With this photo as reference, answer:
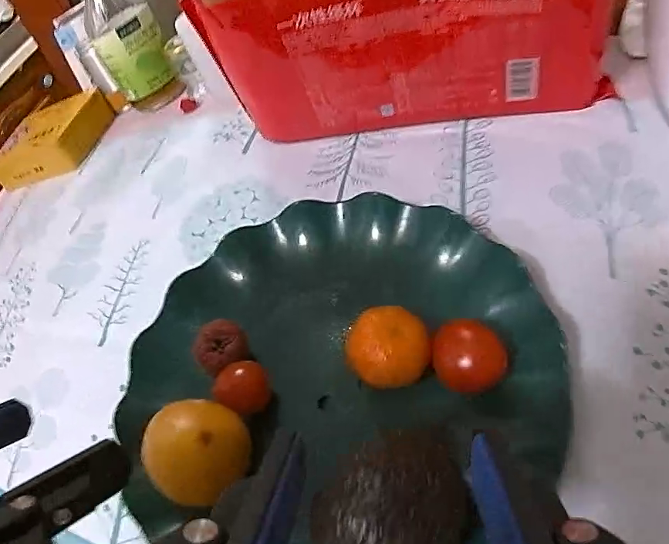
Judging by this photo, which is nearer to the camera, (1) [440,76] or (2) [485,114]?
(1) [440,76]

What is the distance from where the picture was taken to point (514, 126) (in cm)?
32.3

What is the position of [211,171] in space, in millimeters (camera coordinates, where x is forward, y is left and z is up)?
(391, 107, 87)

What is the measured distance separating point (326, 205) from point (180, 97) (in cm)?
31.8

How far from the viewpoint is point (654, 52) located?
27.4 centimetres

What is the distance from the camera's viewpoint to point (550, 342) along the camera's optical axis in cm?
19.9

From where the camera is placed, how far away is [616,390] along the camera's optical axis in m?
0.198

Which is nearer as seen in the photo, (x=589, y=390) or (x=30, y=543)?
(x=30, y=543)

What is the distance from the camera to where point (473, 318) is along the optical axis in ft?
0.766

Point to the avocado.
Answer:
(394, 505)

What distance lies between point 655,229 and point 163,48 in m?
0.495

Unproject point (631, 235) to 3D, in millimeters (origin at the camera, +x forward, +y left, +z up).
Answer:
(243, -177, 26)

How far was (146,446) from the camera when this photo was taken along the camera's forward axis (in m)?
0.203

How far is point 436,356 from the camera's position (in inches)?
8.25

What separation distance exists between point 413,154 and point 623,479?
25.2 cm

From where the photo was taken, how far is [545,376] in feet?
0.635

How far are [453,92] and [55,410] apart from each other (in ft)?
1.216

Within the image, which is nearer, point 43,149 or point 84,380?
point 84,380
